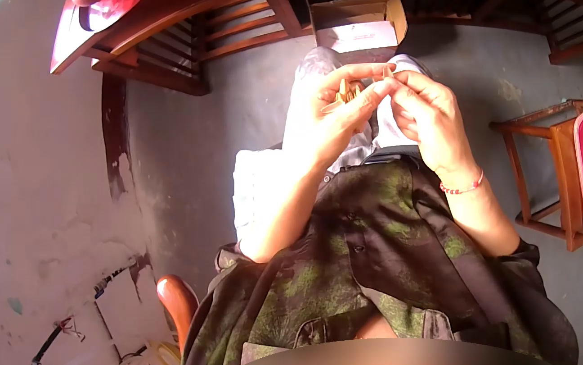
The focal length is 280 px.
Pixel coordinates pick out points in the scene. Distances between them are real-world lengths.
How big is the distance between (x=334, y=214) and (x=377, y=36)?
64.9 cm

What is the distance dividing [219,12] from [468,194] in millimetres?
1216

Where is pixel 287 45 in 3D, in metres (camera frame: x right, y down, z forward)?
(-0.039, -0.581, 1.075)

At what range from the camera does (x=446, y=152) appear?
239 mm

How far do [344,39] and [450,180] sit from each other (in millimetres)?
675

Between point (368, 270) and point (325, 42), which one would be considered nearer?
point (368, 270)

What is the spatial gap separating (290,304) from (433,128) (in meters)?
0.22

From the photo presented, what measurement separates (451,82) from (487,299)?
0.96 meters

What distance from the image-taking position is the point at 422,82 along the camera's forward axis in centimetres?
25.0

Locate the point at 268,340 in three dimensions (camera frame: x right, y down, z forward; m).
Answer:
(-0.026, 0.138, 0.217)

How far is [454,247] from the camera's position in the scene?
0.26 metres

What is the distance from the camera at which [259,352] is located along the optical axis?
0.19m

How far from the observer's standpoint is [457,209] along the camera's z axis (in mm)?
292

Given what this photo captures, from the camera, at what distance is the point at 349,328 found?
7.45 inches

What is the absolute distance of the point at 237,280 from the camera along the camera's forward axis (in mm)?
318

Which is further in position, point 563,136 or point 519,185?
point 519,185

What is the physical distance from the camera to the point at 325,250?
31.0 cm

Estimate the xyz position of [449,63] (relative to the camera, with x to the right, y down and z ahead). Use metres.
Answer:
(0.584, -0.485, 0.878)

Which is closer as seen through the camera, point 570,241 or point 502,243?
point 502,243

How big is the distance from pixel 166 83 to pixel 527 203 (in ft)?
4.89

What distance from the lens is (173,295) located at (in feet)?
1.33

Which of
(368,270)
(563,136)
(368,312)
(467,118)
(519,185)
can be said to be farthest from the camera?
(467,118)

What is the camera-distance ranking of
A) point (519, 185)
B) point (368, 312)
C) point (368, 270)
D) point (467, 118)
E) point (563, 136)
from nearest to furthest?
1. point (368, 312)
2. point (368, 270)
3. point (563, 136)
4. point (519, 185)
5. point (467, 118)
